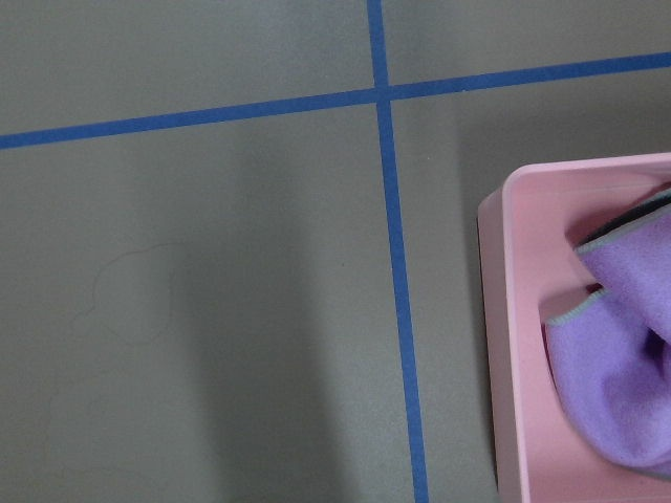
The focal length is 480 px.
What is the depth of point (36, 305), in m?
0.369
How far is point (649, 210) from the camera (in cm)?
32.6
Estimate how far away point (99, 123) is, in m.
0.359
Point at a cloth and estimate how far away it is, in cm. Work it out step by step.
Position in the image: (618, 367)
Opposite edges: (608, 223), (608, 459)
Span in the image = 459 - 223 = 236 px
Actual span ≈ 16.0 cm
Distance from the camera = focal length · actual span / span in the image = 480 · 16.0 / 236 = 32.5 cm
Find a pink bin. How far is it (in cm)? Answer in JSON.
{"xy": [534, 272], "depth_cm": 34.0}
